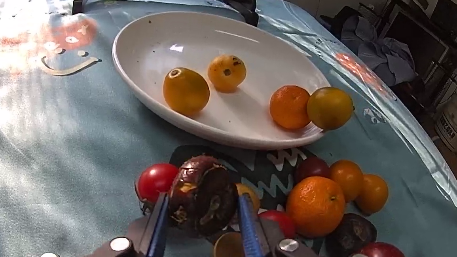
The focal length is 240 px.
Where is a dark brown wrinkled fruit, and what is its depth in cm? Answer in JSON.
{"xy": [204, 197], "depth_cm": 11.1}
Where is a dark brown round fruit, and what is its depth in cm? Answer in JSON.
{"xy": [353, 233], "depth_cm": 15.0}
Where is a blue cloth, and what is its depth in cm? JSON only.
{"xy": [10, 161], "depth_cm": 14.1}
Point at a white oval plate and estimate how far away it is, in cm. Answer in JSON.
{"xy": [162, 41], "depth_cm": 29.3}
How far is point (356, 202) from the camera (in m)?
0.194
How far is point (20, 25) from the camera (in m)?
0.254
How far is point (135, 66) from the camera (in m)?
0.237
